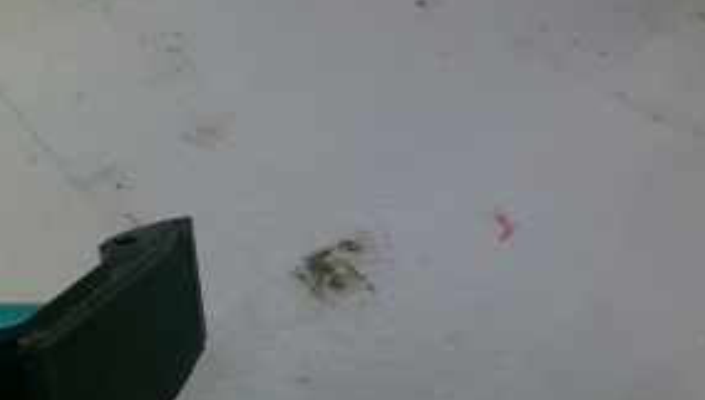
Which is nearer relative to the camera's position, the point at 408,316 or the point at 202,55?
the point at 408,316

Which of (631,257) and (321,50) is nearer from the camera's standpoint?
(631,257)

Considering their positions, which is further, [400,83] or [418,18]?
[418,18]

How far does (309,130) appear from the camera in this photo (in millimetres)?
201

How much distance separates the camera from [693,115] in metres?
0.212

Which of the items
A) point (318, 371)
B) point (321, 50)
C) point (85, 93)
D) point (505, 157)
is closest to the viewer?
point (318, 371)

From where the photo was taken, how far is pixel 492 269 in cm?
16.0

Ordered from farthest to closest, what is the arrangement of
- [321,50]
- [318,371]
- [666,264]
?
[321,50]
[666,264]
[318,371]

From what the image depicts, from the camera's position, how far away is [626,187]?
0.602 ft

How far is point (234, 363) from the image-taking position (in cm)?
14.1

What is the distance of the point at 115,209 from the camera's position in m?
0.175

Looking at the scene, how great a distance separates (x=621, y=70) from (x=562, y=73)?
29mm

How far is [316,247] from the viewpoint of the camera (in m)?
0.166

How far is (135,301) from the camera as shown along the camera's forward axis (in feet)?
0.247

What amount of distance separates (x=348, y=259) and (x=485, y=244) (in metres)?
0.043

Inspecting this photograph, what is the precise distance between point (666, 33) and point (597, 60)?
51 mm

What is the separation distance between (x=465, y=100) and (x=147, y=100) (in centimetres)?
12.2

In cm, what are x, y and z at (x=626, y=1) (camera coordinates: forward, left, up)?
(27.4, -14.5, 10.5)

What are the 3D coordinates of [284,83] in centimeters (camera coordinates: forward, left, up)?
(21.9, 2.6, 4.6)

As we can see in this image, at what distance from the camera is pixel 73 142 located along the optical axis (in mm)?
195

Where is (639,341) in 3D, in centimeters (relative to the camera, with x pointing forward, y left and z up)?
(14.4, -8.1, -4.0)

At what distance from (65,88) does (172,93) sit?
3.9 cm

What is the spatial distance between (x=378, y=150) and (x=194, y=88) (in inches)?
3.06
